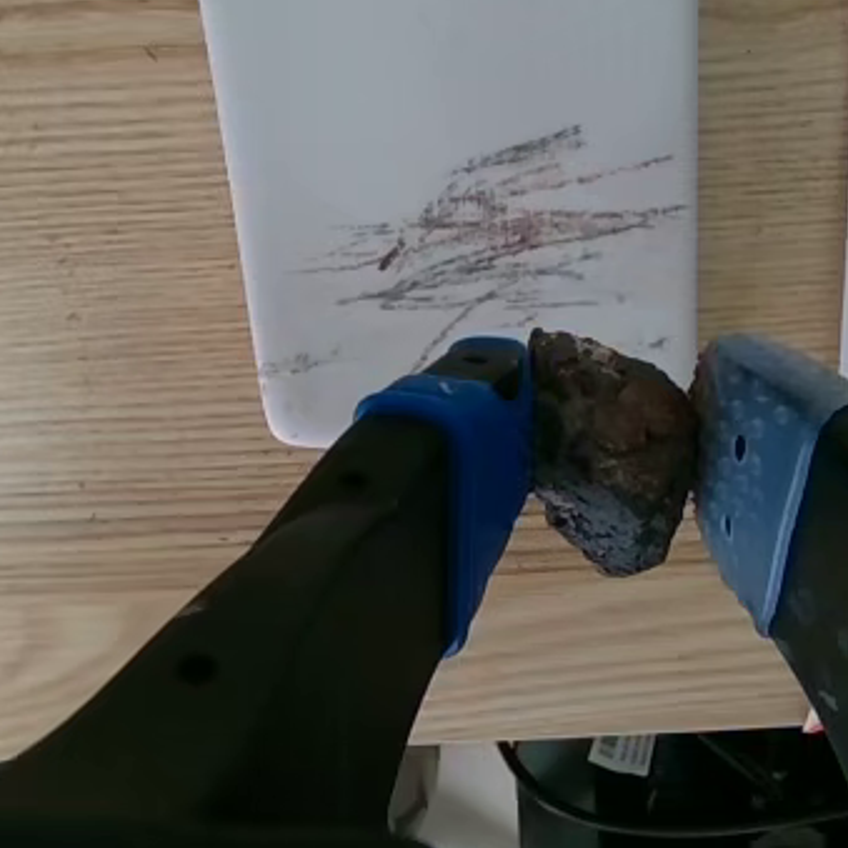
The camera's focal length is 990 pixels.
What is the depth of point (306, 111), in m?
0.121
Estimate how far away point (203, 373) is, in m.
0.148
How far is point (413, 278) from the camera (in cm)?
13.0
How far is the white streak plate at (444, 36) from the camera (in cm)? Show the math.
Actual span ≈ 5.9 cm
Edges: (218, 103), (696, 103)
Span in the image = 696 - 218 = 478 px
Depth = focal length × actual span / span in the image = 990 × 5.9 / 478 = 12.2 cm
